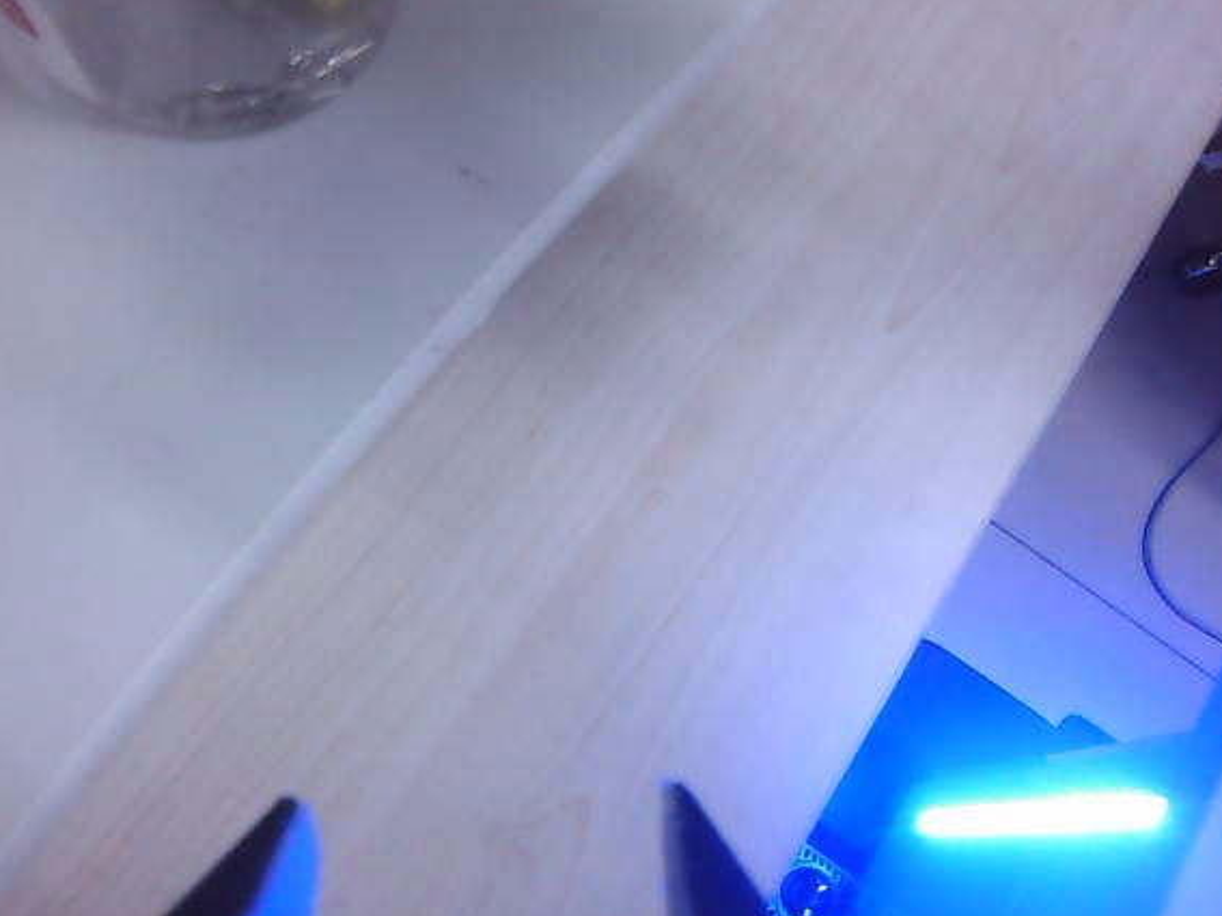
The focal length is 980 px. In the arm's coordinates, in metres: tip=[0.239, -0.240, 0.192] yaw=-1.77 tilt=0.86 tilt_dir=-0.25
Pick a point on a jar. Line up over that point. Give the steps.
Jar: pixel (184, 20)
Spot straight below the gripper: (504, 797)
Error right in the picture ~ -0.089 m
Error up in the picture ~ 0.182 m
Picture right, in the arm's axes = (cos(yaw), sin(yaw)) = (cos(-1.77), sin(-1.77)) = (-0.198, -0.980)
Picture up, in the arm's axes = (-sin(yaw), cos(yaw)) = (0.980, -0.198)
Move = error right * picture right + error up * picture up = -0.089 * (-0.198, -0.980) + 0.182 * (0.980, -0.198) = (0.196, 0.051) m
Goal = tip + move = (0.239, -0.240) + (0.196, 0.051) = (0.435, -0.189) m
Length of the move = sqrt(0.196**2 + 0.051**2) = 0.203 m
Lined up to begin with (within 0.02 m)? 0.203 >= 0.02, so no
